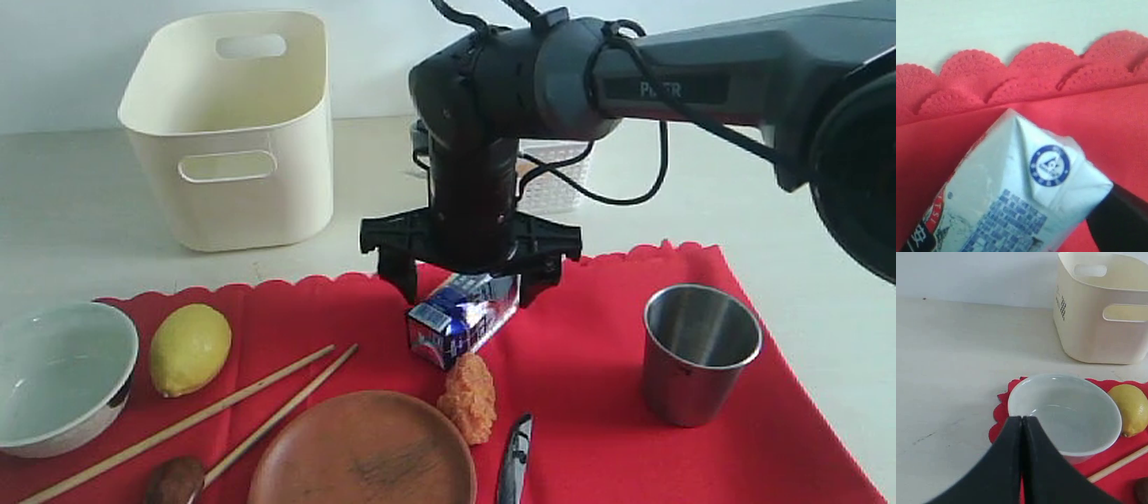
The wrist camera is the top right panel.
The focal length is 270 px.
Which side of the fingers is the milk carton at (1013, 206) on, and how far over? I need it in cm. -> 0.9 to the right
